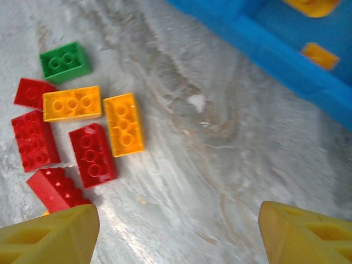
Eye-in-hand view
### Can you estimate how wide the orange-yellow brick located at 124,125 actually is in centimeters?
Around 3.5cm

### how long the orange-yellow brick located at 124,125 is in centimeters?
Around 6.4cm

